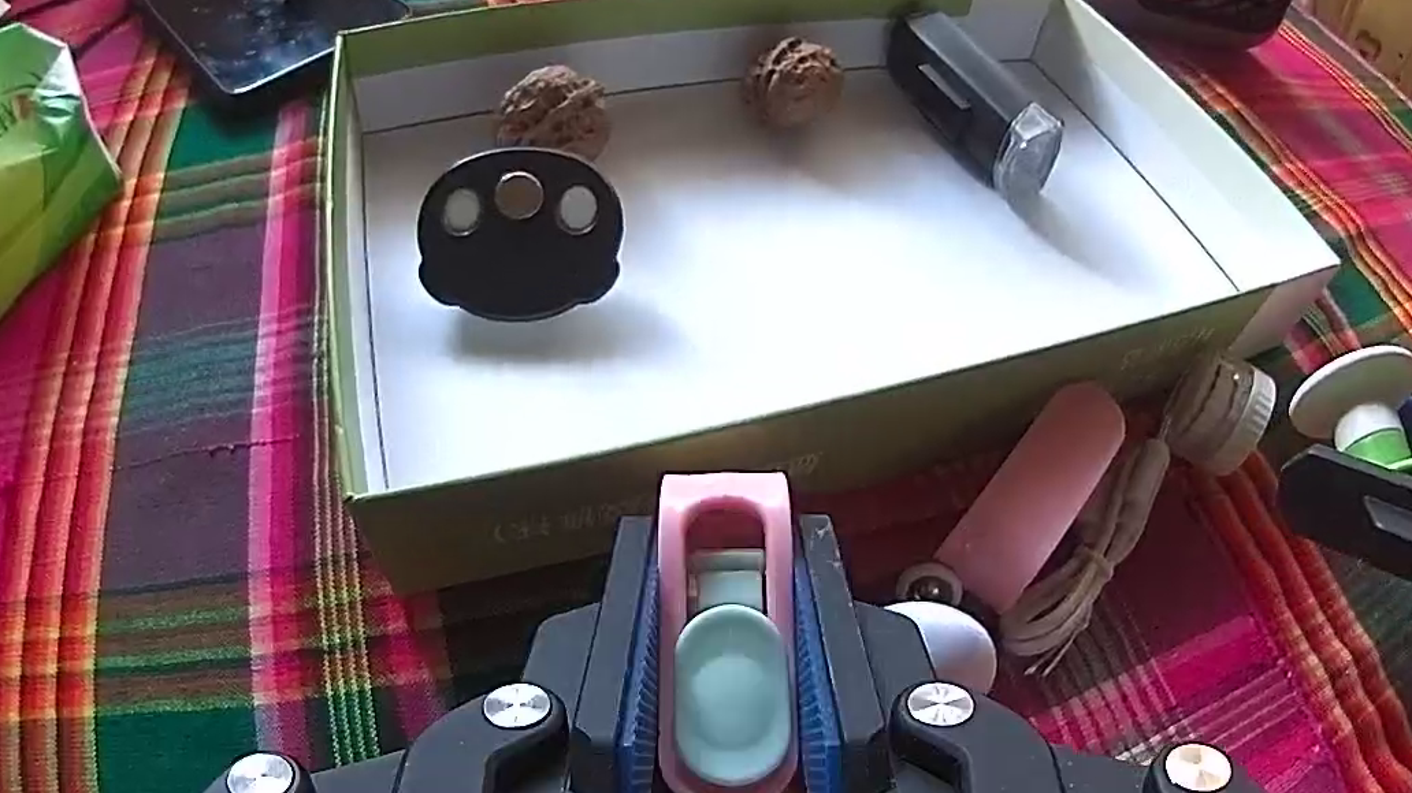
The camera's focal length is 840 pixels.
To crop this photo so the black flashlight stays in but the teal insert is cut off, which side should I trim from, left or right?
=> left
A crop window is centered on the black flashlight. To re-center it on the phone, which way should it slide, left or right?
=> left
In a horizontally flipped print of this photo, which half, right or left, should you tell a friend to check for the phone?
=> right
